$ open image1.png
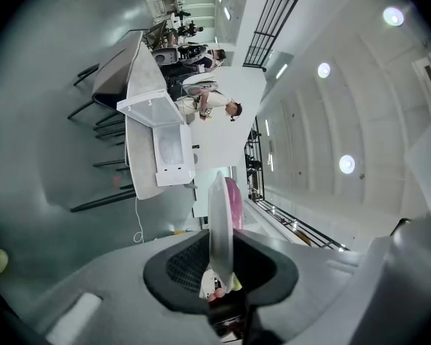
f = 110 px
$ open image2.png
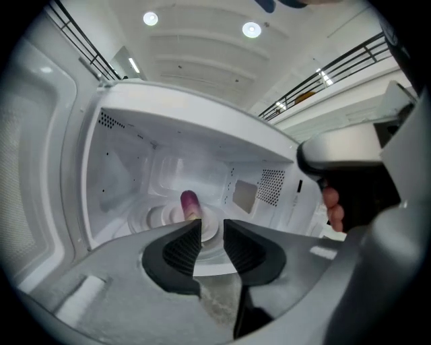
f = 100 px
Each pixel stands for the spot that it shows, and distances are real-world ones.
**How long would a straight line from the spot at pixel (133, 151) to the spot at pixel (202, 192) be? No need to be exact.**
1 ft

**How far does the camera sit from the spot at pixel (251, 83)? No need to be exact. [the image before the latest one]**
12 ft

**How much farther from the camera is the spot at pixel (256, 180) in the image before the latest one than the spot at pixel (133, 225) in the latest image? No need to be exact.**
17 ft

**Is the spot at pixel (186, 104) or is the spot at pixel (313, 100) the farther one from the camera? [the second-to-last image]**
the spot at pixel (313, 100)

